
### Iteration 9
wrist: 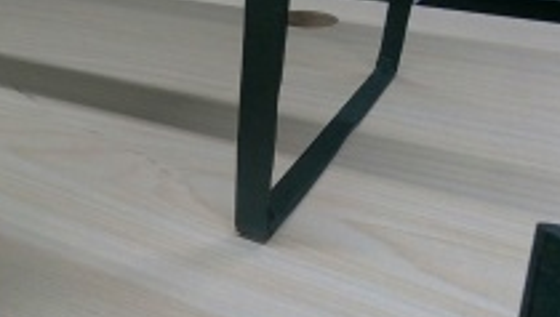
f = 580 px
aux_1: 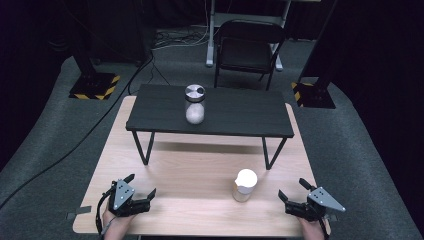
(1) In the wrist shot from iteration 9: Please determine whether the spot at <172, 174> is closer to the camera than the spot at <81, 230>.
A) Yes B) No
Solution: B) No

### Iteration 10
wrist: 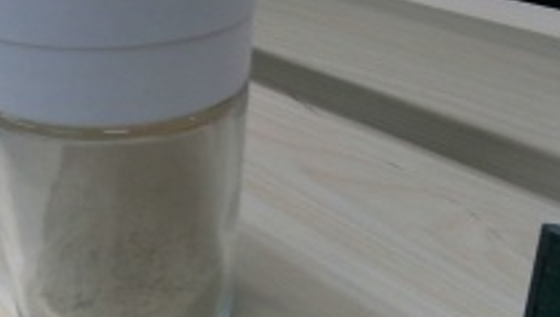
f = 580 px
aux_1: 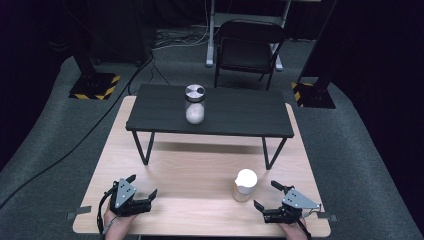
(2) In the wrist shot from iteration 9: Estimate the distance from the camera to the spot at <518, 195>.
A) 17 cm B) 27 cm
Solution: A) 17 cm
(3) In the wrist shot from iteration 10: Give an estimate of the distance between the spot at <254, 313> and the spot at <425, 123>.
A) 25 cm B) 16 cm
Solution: B) 16 cm
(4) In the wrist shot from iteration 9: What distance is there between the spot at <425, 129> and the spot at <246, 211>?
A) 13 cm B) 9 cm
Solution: B) 9 cm
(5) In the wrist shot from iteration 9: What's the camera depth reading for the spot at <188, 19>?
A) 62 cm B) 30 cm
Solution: B) 30 cm
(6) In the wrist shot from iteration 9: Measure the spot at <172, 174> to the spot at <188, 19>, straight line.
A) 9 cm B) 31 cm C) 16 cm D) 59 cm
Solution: C) 16 cm
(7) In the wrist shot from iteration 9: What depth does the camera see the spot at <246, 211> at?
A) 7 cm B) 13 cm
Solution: B) 13 cm
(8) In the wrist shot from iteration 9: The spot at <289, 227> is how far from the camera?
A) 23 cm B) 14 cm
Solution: B) 14 cm
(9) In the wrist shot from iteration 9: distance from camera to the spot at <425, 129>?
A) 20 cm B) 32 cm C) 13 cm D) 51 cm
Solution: A) 20 cm
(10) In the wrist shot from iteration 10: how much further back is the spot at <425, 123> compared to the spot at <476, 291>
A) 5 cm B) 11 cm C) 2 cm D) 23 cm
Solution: B) 11 cm
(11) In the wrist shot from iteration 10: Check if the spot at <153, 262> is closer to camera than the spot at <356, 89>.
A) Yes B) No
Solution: A) Yes
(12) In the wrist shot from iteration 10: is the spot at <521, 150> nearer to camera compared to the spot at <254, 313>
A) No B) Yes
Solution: A) No
